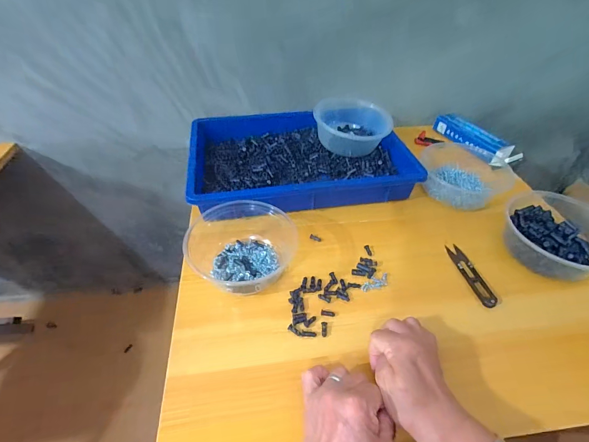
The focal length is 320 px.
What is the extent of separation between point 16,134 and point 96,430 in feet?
2.293

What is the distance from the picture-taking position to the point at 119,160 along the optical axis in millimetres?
720

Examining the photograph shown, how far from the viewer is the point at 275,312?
0.388 metres

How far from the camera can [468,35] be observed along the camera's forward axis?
657 millimetres

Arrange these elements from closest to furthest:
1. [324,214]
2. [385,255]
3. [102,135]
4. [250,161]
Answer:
[385,255]
[324,214]
[250,161]
[102,135]

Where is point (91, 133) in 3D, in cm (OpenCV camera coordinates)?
(-42.5, -18.4, 67.6)

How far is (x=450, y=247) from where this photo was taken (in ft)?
1.538

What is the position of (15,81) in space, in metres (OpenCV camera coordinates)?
(-0.521, -0.261, 0.600)

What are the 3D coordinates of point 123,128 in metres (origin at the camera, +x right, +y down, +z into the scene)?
(-0.360, -0.195, 0.677)

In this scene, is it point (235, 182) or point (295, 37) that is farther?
point (295, 37)

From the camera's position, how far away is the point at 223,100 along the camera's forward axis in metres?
0.647

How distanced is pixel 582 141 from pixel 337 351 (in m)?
0.902

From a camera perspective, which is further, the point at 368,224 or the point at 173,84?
the point at 173,84

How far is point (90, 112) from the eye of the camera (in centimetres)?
64.9

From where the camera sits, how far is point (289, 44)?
616 mm

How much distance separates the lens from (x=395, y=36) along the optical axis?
63.0 centimetres

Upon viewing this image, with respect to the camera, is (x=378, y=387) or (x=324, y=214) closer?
(x=378, y=387)

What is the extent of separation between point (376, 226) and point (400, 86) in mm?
371

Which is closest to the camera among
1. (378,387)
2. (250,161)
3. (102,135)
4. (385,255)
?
(378,387)

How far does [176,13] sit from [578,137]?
97.8cm

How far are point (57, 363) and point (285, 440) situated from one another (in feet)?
2.686

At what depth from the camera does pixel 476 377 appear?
0.346 meters

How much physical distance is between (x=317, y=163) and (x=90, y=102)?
1.525ft
